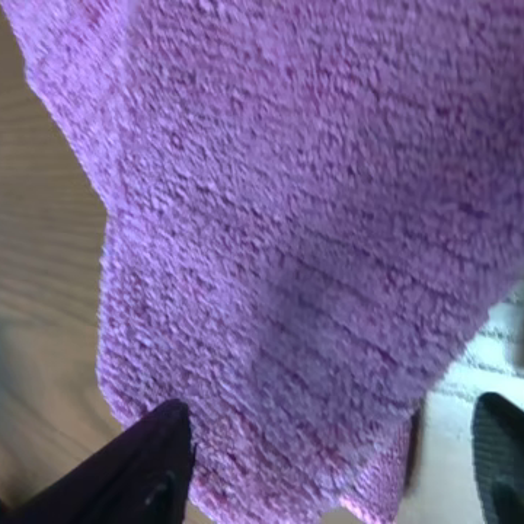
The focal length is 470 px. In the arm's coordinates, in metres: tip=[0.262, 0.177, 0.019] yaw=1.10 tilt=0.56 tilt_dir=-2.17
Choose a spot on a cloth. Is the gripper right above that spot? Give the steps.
Cloth: pixel (342, 219)
Spot straight below the gripper: (391, 357)
Offset right in the image ≈ -0.007 m
Offset up in the image ≈ 0.039 m
Image right, in the arm's axes = (cos(yaw), sin(yaw)) = (cos(1.10), sin(1.10)) = (0.454, 0.891)
Image up, in the arm's axes = (-sin(yaw), cos(yaw)) = (-0.891, 0.454)
Move = offset right × image right + offset up × image up = -0.007 × (0.454, 0.891) + 0.039 × (-0.891, 0.454) = (-0.038, 0.011) m
Goal = tip + move = (0.262, 0.177) + (-0.038, 0.011) = (0.224, 0.188) m
Length of the move = √((-0.038)² + 0.011²) = 0.040 m
Lined up (within 0.02 m)? 0.040 ≥ 0.02, so no
